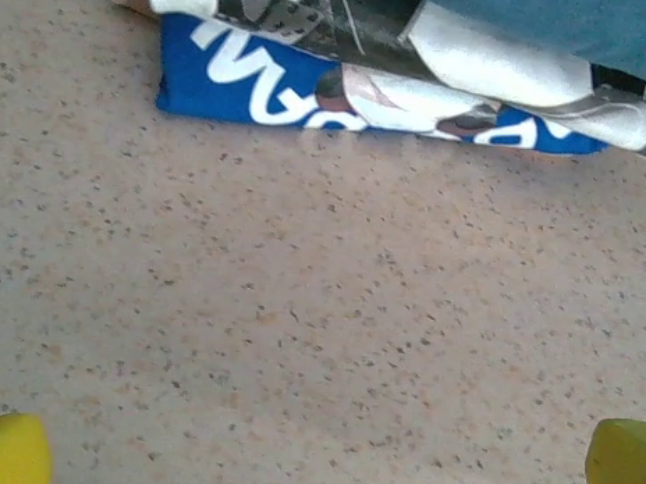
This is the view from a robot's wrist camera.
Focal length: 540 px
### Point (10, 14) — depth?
Approximately 239 millimetres

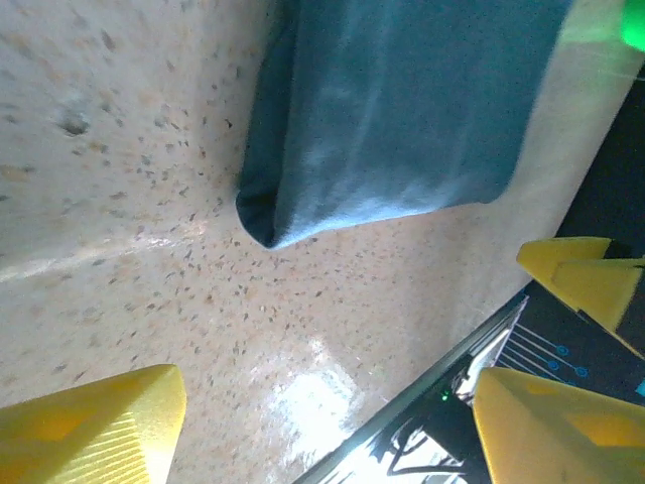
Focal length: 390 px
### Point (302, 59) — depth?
Approximately 104 millimetres

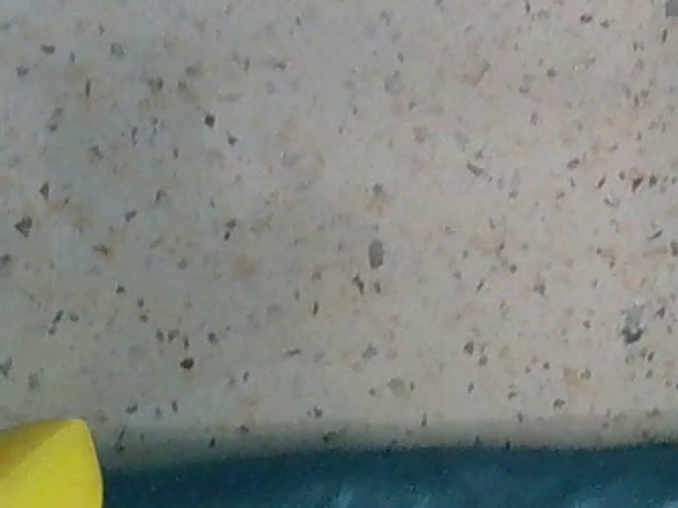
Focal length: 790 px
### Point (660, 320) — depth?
Approximately 176 millimetres

